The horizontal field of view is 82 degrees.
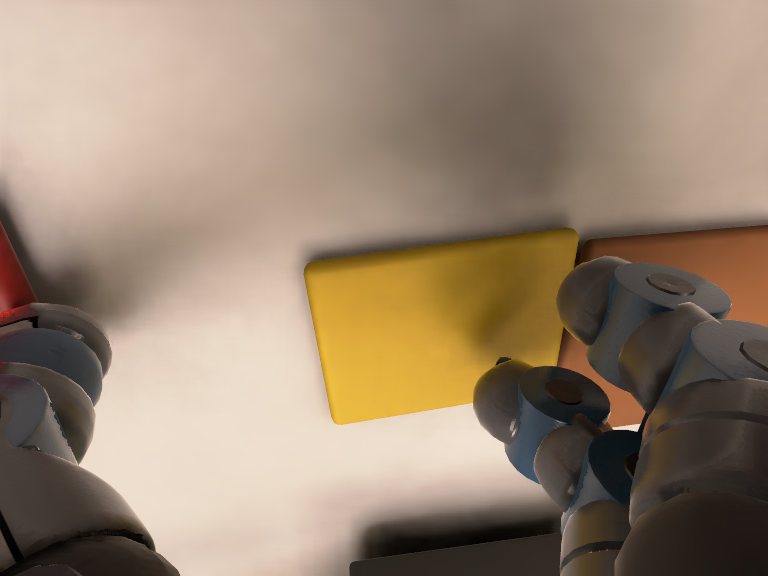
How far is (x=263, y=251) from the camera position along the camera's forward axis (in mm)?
114

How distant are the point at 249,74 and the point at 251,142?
14mm

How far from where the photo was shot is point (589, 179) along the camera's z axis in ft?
0.39

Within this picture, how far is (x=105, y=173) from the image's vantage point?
9.9cm

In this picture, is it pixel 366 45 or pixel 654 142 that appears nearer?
pixel 366 45

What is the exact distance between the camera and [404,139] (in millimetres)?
105

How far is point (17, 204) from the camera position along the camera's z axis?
99 millimetres

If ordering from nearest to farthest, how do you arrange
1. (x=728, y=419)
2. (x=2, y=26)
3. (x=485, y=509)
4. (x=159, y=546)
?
(x=728, y=419)
(x=2, y=26)
(x=159, y=546)
(x=485, y=509)

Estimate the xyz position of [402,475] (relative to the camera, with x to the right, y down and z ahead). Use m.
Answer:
(0.007, 0.072, 0.170)

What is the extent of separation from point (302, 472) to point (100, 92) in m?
0.13

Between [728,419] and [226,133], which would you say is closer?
[728,419]

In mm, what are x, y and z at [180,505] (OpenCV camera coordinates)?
(-74, 79, 159)

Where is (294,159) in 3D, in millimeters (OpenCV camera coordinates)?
(-21, -30, 103)

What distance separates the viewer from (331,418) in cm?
14.8

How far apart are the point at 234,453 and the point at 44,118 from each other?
111mm

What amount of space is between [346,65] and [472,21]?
0.03 meters

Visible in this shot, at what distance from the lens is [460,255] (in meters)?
0.12

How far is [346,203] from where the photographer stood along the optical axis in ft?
0.36

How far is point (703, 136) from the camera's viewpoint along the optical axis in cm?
11.6

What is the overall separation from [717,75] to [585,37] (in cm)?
3.8

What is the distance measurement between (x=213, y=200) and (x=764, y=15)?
13.7 cm

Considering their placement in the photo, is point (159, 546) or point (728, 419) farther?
point (159, 546)

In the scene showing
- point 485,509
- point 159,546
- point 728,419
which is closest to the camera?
point 728,419
